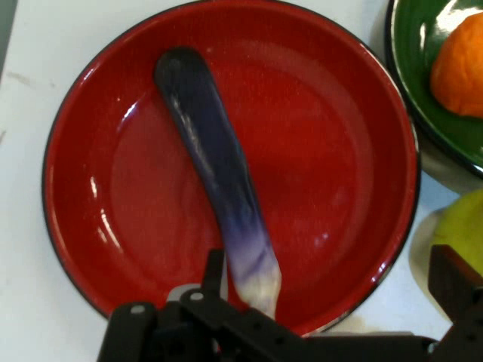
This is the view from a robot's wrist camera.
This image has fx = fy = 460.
Question: Is the eggplant positioned on the right or on the left of the glossy red plate at pixel (x=315, y=111), as seen in the image?
Answer: left

Question: Does the eggplant have a width larger than 1.2 cm?
Answer: Yes.

